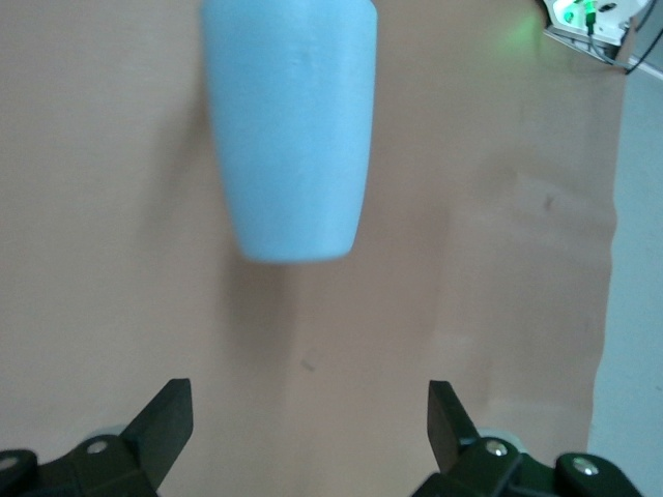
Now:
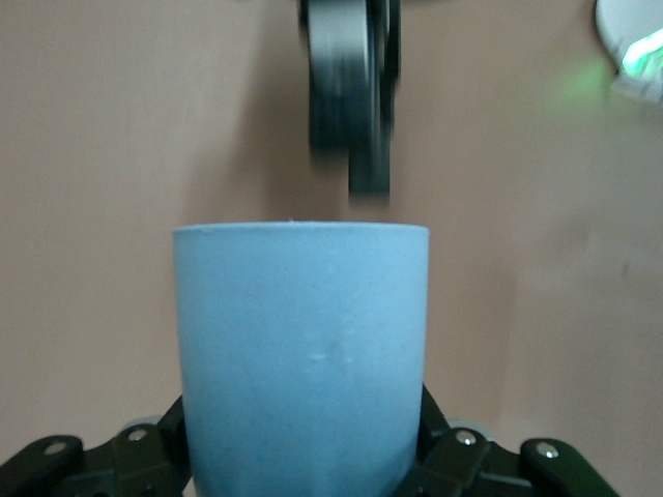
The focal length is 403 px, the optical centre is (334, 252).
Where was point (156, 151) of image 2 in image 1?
[114, 83]
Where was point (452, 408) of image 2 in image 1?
[392, 321]
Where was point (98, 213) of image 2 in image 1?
[60, 139]
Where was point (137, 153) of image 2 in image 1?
[94, 84]
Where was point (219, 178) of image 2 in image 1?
[174, 110]
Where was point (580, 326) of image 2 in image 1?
[508, 253]
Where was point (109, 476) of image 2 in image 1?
on the gripper
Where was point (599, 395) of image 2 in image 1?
[522, 312]
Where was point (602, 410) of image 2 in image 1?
[524, 326]
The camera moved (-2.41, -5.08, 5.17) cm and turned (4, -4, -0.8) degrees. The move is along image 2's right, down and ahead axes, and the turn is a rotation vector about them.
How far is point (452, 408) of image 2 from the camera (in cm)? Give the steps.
Match in image 1: (392, 321)
Lens distortion: small
Without the rotation = (392, 321) rotated by (-4, 4, 0.8) degrees = (421, 352)
Disparity in y = 352 - 408 = -56 px
Pixels from centre = 352 - 252 = 100 px
Depth = (focal length * move down - pixels from centre * move ahead) / disparity = (403 * (-5.08) - 100 * 5.17) / (-56) = (-2047.24 - 517) / (-56) = -2564.24 / (-56) = 45.8 cm
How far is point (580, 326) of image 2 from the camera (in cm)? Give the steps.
Match in image 1: (508, 253)
Lens distortion: small
Without the rotation = (508, 253) rotated by (-4, 4, 0.8) degrees = (543, 284)
Disparity in y = 284 - 326 = -42 px
Pixels from centre = 284 - 252 = 32 px
Depth = (focal length * move down - pixels from centre * move ahead) / disparity = (403 * (-5.08) - 32 * 5.17) / (-42) = (-2047.24 - 165.44) / (-42) = -2212.68 / (-42) = 52.7 cm
